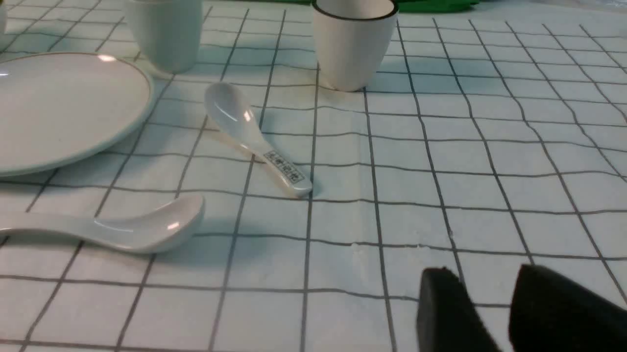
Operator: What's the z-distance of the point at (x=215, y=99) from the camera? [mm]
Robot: About 381 mm from the camera.
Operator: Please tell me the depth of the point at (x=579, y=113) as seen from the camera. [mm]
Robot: I'd estimate 434 mm.
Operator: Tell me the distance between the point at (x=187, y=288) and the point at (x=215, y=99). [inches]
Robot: About 7.0 in, straight-line.
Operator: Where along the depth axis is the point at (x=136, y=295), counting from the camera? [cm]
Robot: 26.2 cm from the camera.
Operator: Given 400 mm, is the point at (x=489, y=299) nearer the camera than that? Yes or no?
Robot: Yes
